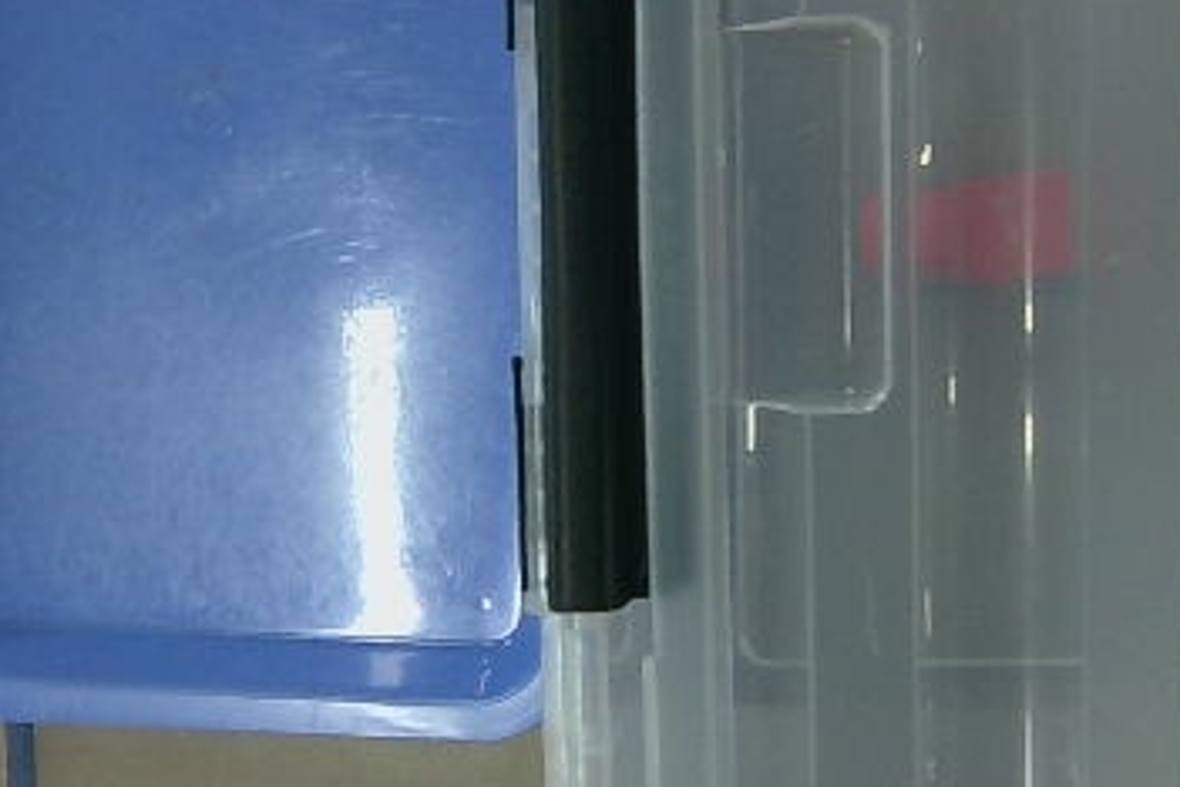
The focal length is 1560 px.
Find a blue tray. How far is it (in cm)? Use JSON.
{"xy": [139, 122], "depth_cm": 50.3}
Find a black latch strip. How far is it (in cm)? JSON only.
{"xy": [596, 536], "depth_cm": 33.6}
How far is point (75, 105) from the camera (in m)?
0.503
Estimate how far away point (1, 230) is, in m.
0.507
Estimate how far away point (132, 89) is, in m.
0.502
